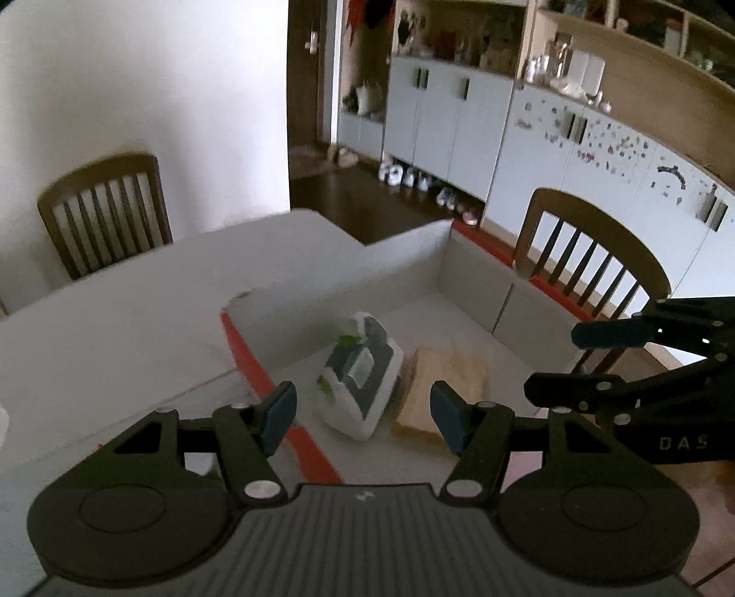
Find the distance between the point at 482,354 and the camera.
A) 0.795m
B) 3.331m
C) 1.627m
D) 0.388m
D
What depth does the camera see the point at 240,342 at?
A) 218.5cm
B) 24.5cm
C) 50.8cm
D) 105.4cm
B
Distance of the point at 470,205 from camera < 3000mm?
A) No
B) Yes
B
